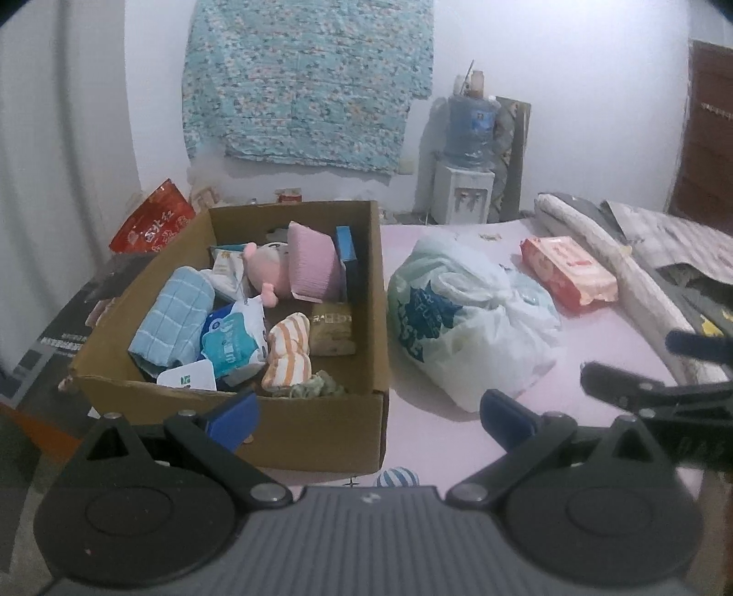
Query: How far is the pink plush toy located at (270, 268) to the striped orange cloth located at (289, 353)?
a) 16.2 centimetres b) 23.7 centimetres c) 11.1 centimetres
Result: a
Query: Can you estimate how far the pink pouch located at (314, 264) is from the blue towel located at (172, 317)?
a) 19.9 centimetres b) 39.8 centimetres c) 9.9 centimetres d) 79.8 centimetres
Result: a
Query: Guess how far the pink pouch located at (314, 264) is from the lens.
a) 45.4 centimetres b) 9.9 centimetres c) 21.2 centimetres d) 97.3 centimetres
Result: a
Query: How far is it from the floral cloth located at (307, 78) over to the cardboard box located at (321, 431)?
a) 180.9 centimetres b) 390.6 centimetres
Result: a
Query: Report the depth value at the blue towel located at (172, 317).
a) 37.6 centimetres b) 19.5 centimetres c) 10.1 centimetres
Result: a
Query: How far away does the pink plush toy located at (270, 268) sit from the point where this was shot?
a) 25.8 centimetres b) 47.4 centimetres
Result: b
